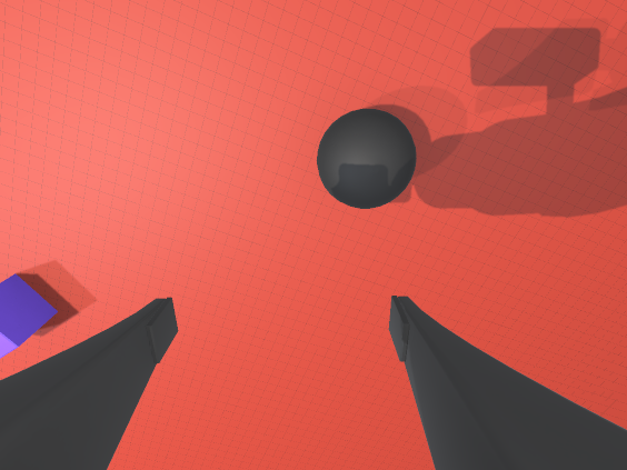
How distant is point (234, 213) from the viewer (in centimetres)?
27.4

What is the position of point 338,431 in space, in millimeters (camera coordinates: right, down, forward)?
(29, 224, 380)

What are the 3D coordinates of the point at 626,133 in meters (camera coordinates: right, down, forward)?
(0.244, -0.079, 0.261)

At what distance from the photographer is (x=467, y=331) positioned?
0.331 meters

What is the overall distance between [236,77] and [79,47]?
10.7 centimetres

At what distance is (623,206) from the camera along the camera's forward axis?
284 mm

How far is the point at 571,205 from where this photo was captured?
282mm

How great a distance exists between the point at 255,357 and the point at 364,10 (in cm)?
31.0

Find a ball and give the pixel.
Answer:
[366, 158]

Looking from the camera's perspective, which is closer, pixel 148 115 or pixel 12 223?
pixel 148 115

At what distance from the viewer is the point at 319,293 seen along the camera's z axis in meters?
0.308

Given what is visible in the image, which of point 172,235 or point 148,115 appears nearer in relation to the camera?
point 148,115

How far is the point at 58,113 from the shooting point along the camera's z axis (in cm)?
24.0

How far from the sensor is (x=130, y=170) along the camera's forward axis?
25.7cm

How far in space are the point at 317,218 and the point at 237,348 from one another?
0.516 feet

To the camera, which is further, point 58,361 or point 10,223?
point 10,223

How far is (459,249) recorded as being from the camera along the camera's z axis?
0.295 meters

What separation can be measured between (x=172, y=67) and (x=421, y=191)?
0.209 m
